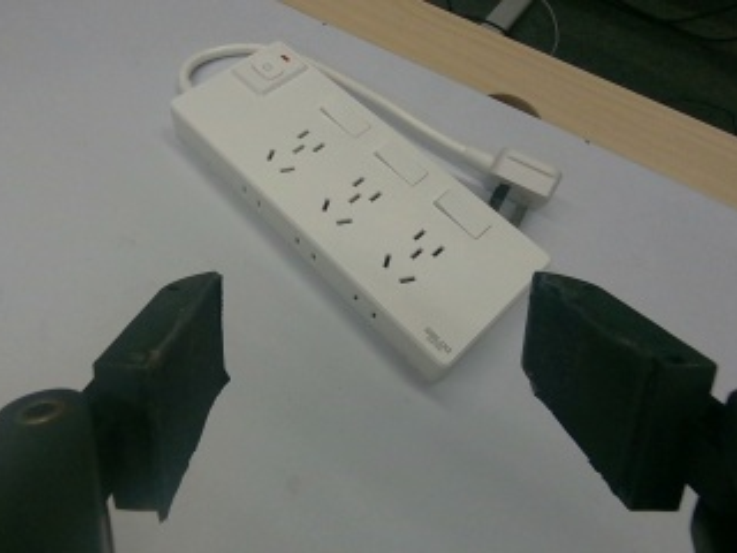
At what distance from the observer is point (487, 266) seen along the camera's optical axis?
0.822 ft

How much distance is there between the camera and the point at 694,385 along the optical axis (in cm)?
7.0

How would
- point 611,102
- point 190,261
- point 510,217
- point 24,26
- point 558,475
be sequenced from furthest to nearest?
point 611,102, point 24,26, point 510,217, point 190,261, point 558,475

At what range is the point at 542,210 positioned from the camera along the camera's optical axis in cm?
30.2

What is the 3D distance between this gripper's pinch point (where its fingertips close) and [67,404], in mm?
64

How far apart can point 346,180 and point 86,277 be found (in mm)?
145

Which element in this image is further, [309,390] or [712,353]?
[712,353]

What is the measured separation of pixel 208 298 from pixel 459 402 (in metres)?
0.180

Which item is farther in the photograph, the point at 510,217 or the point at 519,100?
the point at 519,100

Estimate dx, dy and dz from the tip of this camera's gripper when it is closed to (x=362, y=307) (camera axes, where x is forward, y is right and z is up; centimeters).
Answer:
(13.6, -0.3, -0.9)

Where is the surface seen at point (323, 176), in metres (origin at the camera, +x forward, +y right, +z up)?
(0.265, -0.024, 0.053)

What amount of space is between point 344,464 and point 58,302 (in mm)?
162

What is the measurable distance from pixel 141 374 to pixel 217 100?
0.829 ft

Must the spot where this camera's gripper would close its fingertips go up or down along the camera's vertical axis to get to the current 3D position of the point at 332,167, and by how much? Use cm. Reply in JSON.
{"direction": "up", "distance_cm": 6.5}

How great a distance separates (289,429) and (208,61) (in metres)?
0.249

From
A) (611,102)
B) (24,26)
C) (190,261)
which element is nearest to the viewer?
(190,261)

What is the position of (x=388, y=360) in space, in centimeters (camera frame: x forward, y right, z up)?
(24.9, 0.9, -4.1)

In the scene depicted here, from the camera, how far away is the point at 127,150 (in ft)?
0.945

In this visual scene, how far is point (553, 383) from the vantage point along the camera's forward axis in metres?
0.092

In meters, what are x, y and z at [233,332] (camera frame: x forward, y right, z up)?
(0.245, -0.067, -0.028)

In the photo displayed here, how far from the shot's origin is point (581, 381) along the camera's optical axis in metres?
0.085

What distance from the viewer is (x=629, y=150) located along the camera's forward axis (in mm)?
365

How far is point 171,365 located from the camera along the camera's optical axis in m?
0.072

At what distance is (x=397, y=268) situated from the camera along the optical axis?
245mm

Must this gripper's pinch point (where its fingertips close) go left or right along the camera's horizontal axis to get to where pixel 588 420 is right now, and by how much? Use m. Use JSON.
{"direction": "right", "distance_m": 0.035}
